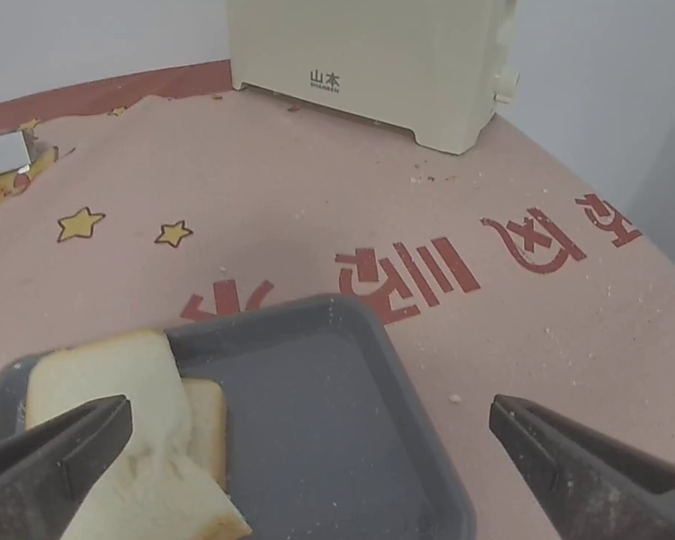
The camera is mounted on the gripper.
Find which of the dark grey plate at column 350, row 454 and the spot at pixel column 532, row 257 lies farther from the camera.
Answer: the spot at pixel column 532, row 257
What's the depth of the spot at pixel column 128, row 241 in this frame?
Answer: 19.0 cm
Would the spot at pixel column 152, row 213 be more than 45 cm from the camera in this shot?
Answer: nope
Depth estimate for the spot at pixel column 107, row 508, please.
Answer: 8.9 cm
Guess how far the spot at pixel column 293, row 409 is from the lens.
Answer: 13.6 cm
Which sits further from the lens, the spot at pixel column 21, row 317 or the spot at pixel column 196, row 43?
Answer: the spot at pixel column 196, row 43
